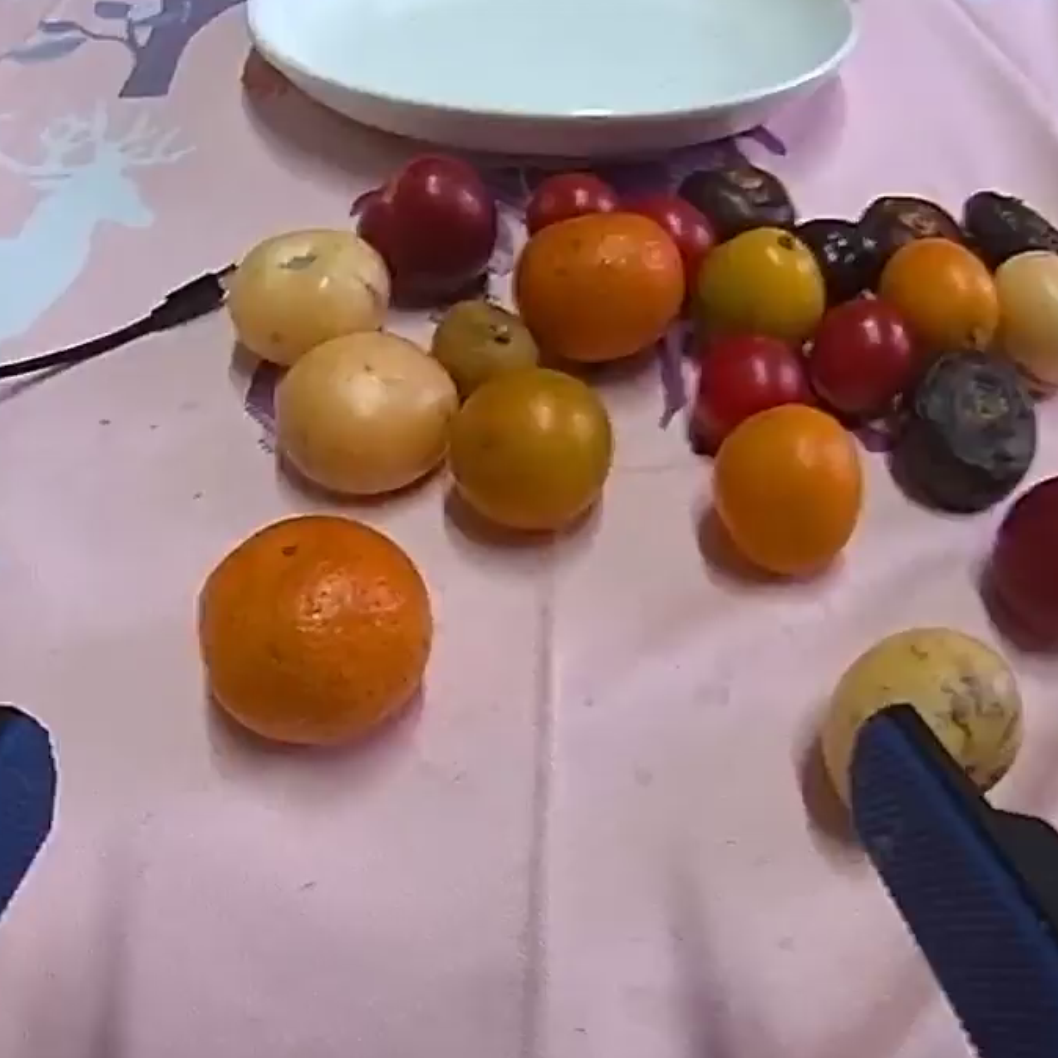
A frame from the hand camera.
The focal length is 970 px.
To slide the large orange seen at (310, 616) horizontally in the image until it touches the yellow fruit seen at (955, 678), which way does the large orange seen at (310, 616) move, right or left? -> right
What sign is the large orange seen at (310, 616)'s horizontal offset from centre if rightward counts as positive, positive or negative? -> negative
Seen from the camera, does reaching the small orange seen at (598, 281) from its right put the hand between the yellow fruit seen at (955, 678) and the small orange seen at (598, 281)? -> yes
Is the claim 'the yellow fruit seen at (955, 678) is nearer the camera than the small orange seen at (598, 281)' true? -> yes
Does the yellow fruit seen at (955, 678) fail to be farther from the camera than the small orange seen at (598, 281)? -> yes
